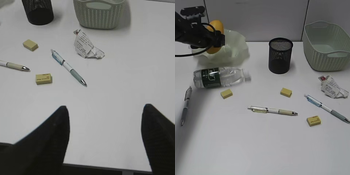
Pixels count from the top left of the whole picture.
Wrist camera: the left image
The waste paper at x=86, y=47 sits 35.1 centimetres from the gripper's fingertips.
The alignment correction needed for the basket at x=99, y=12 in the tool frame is 1.2 centimetres to the left and 4.0 centimetres up.
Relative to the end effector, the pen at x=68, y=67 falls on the left.
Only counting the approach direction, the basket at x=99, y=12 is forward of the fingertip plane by 41.5 centimetres.
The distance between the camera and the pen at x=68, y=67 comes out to 42.7 centimetres.
